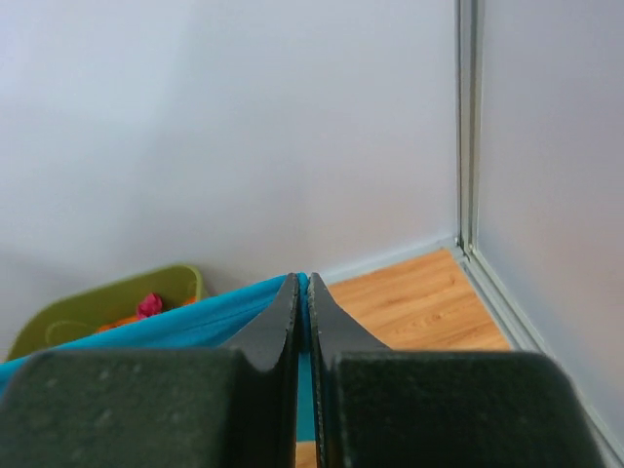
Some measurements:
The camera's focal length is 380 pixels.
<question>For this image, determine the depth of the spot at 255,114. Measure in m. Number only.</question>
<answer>0.585</answer>
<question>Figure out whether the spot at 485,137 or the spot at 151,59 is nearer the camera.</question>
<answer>spot at 151,59</answer>
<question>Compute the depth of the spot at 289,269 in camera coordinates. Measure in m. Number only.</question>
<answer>0.812</answer>
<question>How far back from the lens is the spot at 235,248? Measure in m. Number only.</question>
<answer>0.750</answer>
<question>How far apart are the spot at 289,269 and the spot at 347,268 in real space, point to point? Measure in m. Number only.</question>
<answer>0.130</answer>
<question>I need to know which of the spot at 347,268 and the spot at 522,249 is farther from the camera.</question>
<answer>spot at 347,268</answer>
